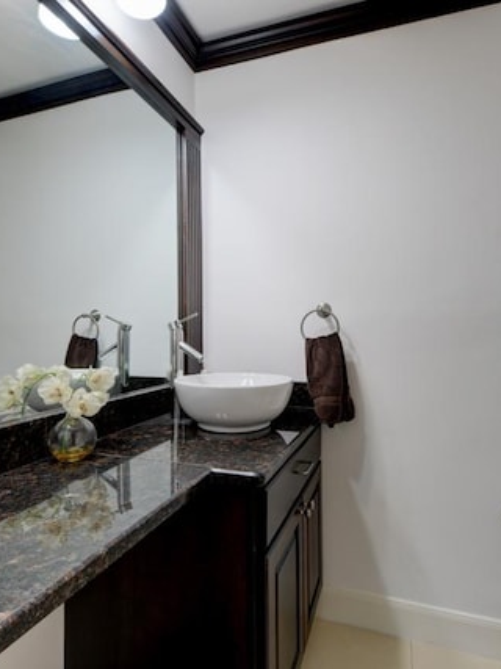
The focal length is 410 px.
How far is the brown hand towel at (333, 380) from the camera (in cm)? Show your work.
Endpoints: (319, 335), (336, 424)
Physical size ≈ 34.9 cm
Size in the image = √((336 - 319)² + (424 - 335)²) = 91 px
Depth = focal length × physical size / size in the image = 410 × 34.9 / 91 = 157.2 cm
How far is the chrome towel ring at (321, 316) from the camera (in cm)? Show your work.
Endpoints: (299, 324), (340, 324)
Physical size ≈ 16.7 cm
Size in the image = 340 - 299 = 41 px
Depth = focal length × physical size / size in the image = 410 × 16.7 / 41 = 167.0 cm
